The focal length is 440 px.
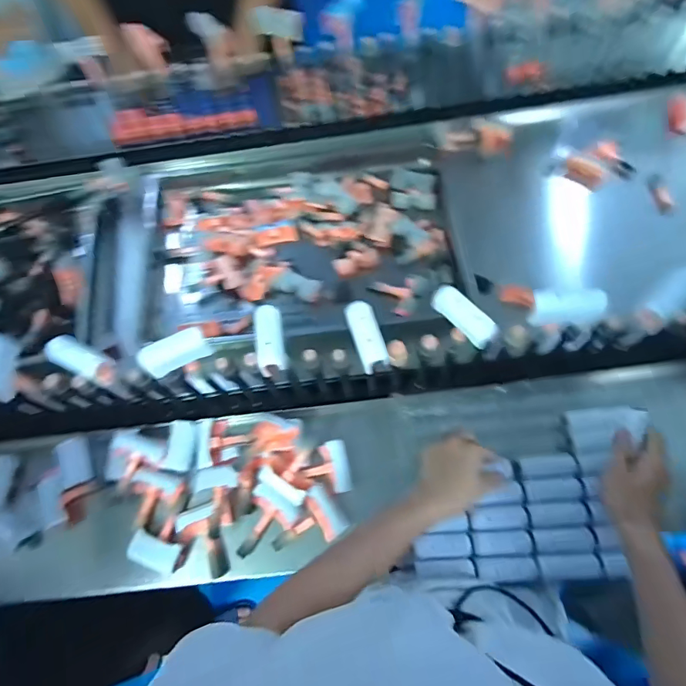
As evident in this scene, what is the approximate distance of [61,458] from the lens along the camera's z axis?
2.317 feet

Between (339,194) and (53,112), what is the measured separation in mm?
649

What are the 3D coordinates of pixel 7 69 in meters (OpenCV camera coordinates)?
(-0.656, -0.534, 0.869)

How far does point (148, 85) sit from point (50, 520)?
31.12 inches

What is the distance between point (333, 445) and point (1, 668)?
23.88 inches

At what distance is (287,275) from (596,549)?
639 millimetres

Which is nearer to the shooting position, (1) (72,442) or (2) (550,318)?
(2) (550,318)

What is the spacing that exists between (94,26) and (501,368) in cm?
120.2

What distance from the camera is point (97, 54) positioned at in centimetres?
78.4

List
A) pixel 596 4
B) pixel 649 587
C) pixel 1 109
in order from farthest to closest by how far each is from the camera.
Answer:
pixel 1 109 > pixel 596 4 > pixel 649 587

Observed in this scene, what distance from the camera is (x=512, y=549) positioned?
0.607 meters

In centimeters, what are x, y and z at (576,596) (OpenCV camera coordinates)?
(67.2, 72.7, 127.7)

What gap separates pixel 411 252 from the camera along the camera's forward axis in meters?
0.837

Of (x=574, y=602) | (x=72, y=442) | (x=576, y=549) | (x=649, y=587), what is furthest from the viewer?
(x=574, y=602)

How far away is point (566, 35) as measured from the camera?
84.6 centimetres

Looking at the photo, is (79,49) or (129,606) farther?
(129,606)

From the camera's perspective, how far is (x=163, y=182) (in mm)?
917

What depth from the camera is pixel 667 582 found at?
0.480 meters

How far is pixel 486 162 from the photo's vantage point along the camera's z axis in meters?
0.948

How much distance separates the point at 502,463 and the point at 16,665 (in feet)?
2.670

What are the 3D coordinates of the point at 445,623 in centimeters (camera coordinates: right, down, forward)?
(10.1, 27.4, 43.5)

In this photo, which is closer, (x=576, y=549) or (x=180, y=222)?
(x=576, y=549)

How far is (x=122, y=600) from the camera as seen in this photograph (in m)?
0.868
